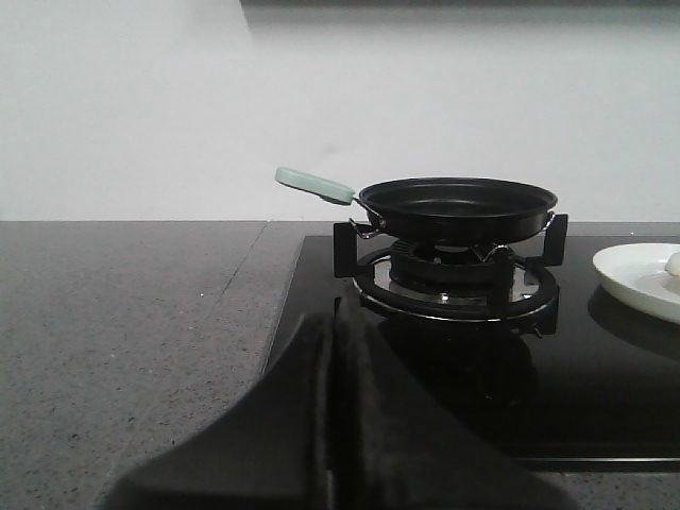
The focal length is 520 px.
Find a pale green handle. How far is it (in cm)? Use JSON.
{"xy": [334, 191], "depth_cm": 37.5}
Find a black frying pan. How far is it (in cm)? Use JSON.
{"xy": [436, 217], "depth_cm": 37.5}
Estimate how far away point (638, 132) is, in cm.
71.0
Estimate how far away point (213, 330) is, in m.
0.40
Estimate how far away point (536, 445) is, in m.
0.26
